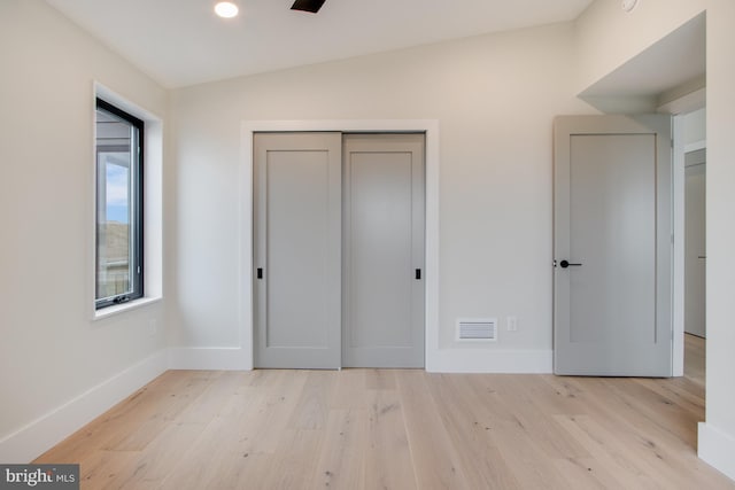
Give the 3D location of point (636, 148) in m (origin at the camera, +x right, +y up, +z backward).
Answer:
(2.20, 0.79, -3.08)

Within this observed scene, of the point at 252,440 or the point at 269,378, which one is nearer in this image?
the point at 252,440

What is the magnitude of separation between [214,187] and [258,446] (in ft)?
6.92

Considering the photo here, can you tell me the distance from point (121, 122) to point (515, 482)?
3.51 metres

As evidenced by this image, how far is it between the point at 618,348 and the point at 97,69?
4362mm

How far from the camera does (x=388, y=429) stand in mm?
2256

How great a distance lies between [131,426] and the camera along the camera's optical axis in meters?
2.30

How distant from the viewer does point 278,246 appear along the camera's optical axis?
3287mm

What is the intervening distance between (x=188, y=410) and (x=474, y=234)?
2516 millimetres

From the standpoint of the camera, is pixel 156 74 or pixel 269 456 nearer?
pixel 269 456

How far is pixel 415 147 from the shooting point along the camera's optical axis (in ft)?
10.8

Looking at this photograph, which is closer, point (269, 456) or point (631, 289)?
point (269, 456)

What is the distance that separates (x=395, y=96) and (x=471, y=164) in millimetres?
865

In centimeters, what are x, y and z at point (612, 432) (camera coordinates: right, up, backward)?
(147, -112, -225)

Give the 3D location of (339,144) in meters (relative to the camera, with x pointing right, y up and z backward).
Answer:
(-0.24, 0.87, -3.24)

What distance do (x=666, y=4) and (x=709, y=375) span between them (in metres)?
2.09

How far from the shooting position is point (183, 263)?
324 cm

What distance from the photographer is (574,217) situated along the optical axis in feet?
10.2

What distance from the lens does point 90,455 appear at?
1.98 meters

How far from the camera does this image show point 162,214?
316 cm

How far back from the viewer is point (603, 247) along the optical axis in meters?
3.11
